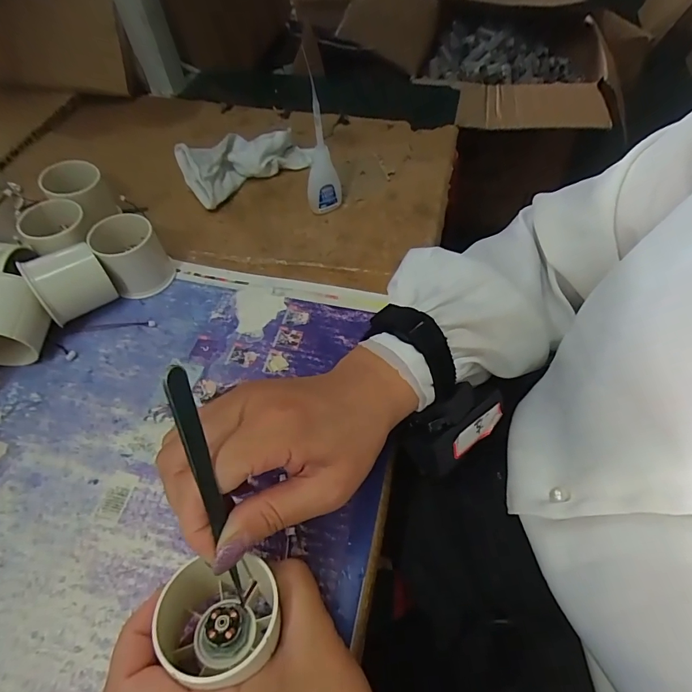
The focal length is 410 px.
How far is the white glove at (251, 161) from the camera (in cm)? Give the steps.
Opposite edges: (185, 181), (291, 133)
Actual size ≈ 13.0 cm
Apparent size = sqrt((291 - 185)^2 + (181 - 133)^2) = 116 px
Distance from the camera = focal length * actual size / apparent size = 410 * 13.0 / 116 = 45.9 cm
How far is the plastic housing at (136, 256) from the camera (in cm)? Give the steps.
Opposite edges: (109, 216), (155, 295)
Actual size ≈ 7.8 cm
Apparent size = sqrt((155 - 109)^2 + (295 - 216)^2) = 91 px
Distance from the camera = focal length * actual size / apparent size = 410 * 7.8 / 91 = 35.1 cm
